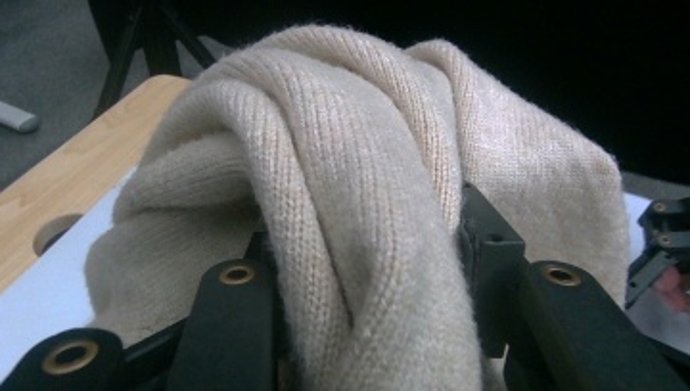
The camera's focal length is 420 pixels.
Operator: distance from the point at <286, 238> to the sweater at <361, 215>?
Robot: 0.6in
Operator: Which has the larger distance to the camera, the point at <167, 52> or the sweater at <361, 215>?
Robot: the point at <167, 52>
Operator: Which is at a greater distance from the camera, the point at <16, 347> or the point at <173, 221>?
Robot: the point at <16, 347>
Operator: The point at <591, 161> or the point at <370, 123>: which one is farther away from the camera?
Robot: the point at <591, 161>
Operator: How far is it from the point at <173, 221> over to the point at <16, 347>?
Robot: 9.9in
Operator: i need the depth for the point at <79, 340>
Robot: 2.4in
Operator: How far away does the point at <286, 238> sit from the point where this was shot?
Robot: 2.9in
